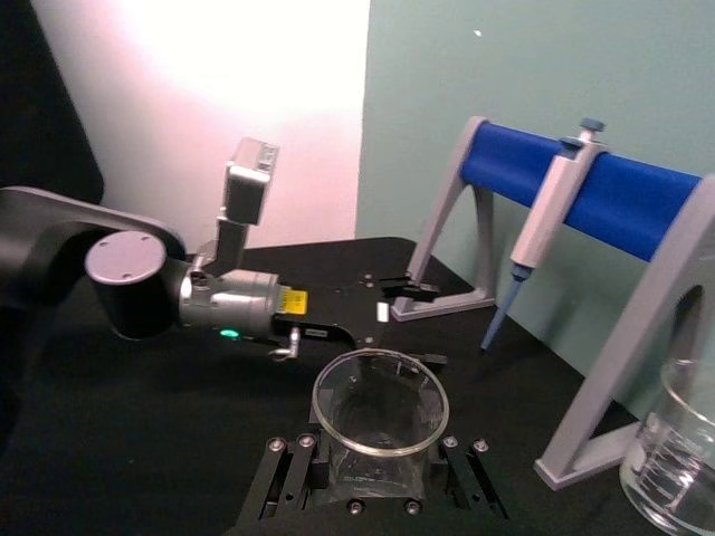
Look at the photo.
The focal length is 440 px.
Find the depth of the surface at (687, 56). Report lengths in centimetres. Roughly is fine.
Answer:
39 centimetres.
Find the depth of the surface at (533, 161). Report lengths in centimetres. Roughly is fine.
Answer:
44 centimetres.
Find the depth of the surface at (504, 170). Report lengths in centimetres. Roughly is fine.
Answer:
48 centimetres.
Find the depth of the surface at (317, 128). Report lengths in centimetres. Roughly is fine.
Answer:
102 centimetres.
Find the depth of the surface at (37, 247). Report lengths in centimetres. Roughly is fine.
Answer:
34 centimetres.
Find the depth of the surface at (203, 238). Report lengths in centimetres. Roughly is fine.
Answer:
104 centimetres.
